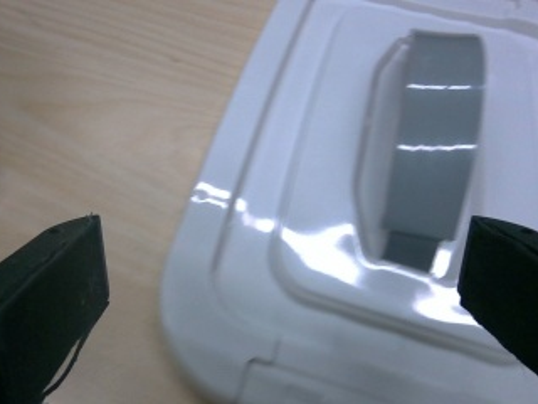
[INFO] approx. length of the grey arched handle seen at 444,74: 0.09m
